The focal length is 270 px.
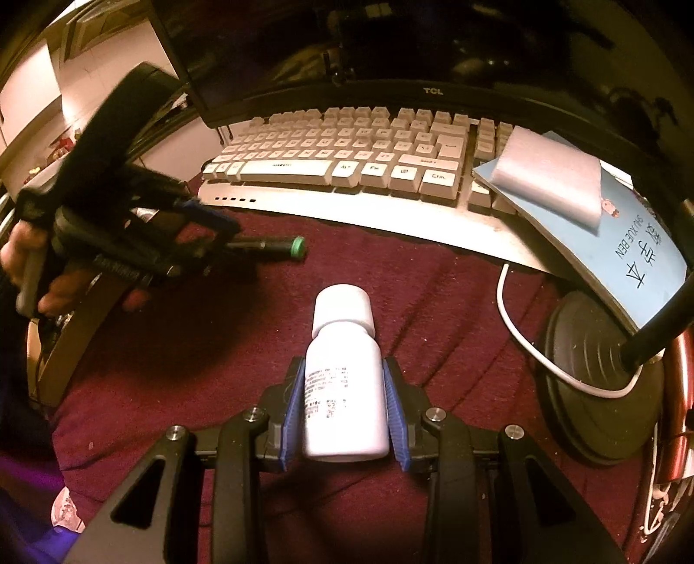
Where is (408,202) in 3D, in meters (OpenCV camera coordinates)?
(0.047, -0.066, 0.182)

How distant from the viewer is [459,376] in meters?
0.116

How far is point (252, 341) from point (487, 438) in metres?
0.130

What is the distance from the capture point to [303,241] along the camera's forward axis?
0.588ft

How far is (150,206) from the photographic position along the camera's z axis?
0.483 feet

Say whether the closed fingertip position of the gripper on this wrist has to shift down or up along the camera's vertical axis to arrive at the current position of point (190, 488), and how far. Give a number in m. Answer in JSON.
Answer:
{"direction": "down", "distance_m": 0.020}

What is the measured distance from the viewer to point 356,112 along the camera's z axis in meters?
0.234

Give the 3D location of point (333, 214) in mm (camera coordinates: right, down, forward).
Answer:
(-8, -60, 196)

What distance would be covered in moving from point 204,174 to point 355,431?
1.027 ft

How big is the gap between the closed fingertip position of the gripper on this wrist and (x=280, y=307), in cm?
5.8

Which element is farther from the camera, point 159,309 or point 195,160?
point 195,160

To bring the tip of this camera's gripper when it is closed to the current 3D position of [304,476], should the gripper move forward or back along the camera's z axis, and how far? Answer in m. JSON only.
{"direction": "back", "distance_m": 0.028}

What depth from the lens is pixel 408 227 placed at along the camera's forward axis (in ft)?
0.572

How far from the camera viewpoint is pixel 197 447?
66mm

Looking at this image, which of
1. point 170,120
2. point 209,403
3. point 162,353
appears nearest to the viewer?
point 209,403

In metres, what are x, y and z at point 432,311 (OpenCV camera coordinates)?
(0.048, 0.010, 0.140)

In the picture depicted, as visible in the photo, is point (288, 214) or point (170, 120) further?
point (170, 120)

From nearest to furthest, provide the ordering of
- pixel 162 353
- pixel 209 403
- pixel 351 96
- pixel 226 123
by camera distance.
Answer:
pixel 209 403
pixel 162 353
pixel 351 96
pixel 226 123

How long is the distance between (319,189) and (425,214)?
91 millimetres

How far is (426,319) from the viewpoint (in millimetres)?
137

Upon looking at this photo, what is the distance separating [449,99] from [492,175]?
0.116 metres

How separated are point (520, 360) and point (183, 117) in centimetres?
120.6

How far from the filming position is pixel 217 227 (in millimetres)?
198

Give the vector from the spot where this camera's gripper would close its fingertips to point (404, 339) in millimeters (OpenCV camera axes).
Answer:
(30, -13, 4)

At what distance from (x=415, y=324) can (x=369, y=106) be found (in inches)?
9.25

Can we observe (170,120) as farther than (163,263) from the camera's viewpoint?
Yes

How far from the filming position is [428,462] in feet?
0.212
